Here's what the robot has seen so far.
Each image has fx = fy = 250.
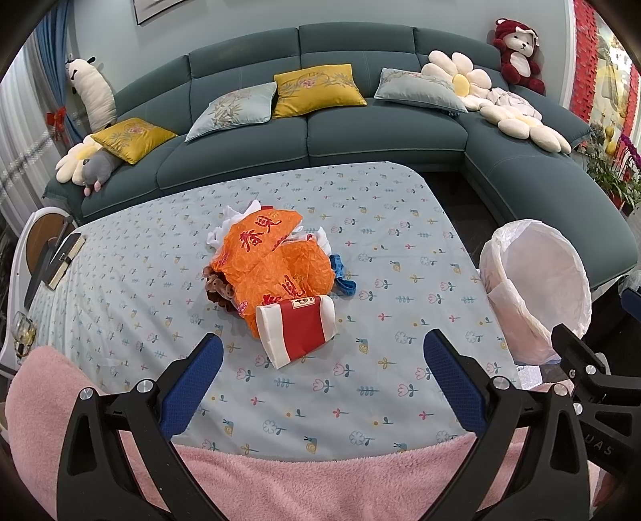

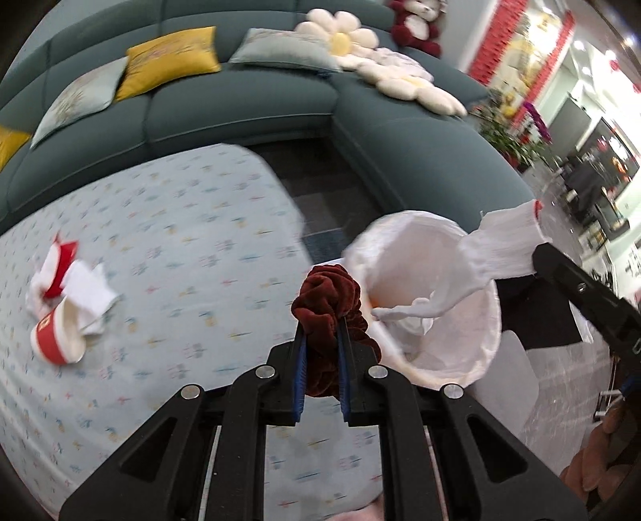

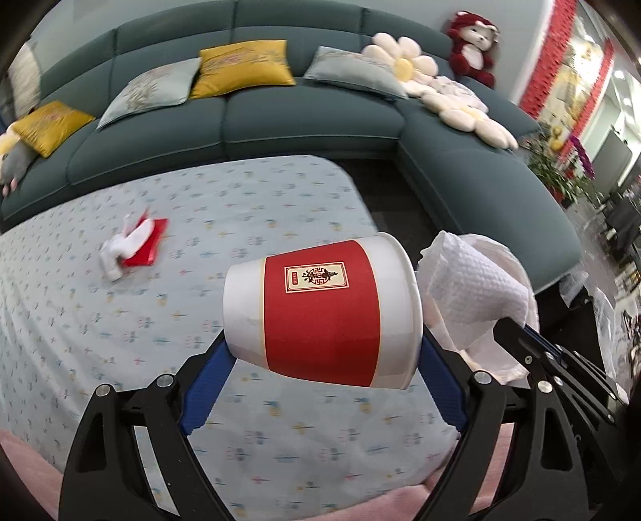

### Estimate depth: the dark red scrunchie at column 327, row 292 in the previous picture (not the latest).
114mm

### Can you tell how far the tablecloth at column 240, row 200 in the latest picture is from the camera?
385mm

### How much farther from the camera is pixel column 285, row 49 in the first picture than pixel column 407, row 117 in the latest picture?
177mm

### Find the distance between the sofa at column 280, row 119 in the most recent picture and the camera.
737mm

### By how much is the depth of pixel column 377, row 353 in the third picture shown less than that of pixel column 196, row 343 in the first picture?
204mm

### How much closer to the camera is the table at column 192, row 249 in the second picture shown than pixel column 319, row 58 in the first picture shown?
784mm

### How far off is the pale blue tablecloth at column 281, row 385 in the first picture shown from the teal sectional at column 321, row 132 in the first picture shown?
891mm

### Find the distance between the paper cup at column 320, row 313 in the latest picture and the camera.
99mm

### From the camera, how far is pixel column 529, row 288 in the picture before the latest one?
692mm

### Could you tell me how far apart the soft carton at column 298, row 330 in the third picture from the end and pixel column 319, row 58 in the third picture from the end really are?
1469mm

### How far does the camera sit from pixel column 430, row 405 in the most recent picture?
238mm

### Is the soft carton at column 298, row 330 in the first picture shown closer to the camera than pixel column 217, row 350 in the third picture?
No

